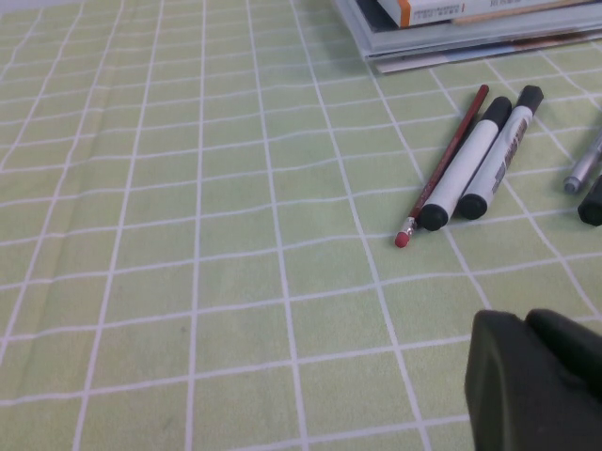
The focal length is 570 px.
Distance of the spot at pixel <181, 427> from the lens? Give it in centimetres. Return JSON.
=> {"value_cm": 24.8}
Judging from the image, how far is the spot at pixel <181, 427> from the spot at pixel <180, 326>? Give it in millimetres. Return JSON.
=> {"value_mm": 57}
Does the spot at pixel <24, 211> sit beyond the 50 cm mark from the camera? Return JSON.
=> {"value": false}
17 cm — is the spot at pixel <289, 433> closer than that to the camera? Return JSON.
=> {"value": false}
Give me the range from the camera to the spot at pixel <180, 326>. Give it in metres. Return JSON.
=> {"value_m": 0.291}
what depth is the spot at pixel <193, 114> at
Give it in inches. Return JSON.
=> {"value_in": 18.0}
